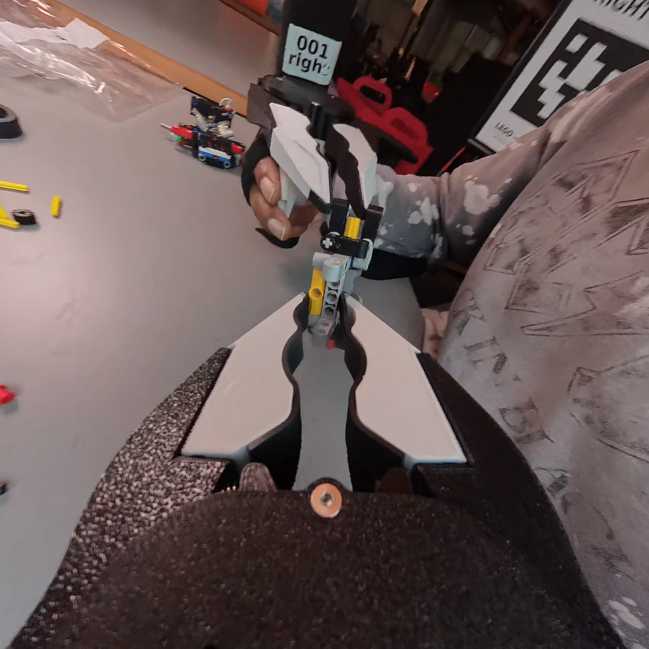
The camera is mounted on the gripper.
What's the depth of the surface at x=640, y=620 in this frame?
0.144 m

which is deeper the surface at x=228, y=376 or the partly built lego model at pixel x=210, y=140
the partly built lego model at pixel x=210, y=140

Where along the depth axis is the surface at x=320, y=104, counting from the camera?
0.198 m

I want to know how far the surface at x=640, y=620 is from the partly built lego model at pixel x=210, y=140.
0.557 m

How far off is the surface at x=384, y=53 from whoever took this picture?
4.121 m

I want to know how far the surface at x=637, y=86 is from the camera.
0.220 m

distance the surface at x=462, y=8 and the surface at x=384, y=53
1.336 m

